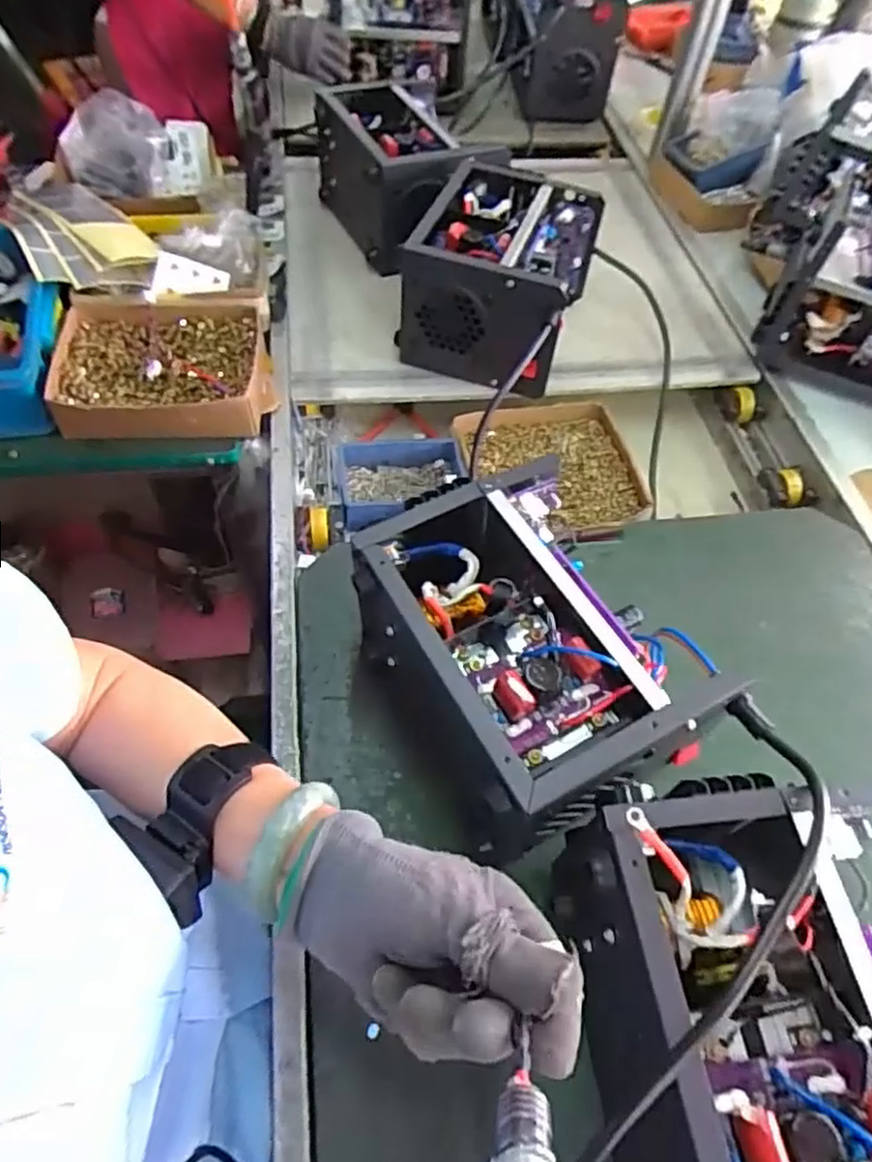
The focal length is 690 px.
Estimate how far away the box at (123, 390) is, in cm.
77.7
